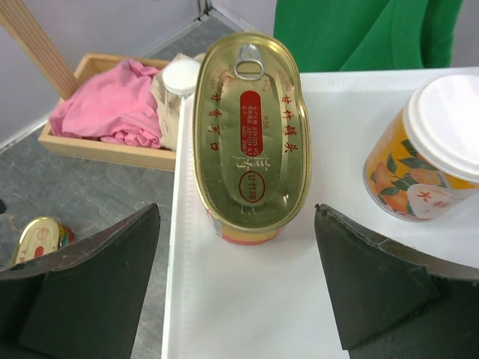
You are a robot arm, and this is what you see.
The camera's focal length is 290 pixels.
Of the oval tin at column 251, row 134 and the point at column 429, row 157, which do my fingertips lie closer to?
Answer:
The oval tin.
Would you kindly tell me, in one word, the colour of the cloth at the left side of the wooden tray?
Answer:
Pink
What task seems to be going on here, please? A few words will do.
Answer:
Picking up an oval tin
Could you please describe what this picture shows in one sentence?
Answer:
A gripper's two dark fingers are over a white surface holding an oval tin with a pull tab and a white-lidded container with fruit on its label, while a wooden tray of cloth and another tin sit on the grey floor.
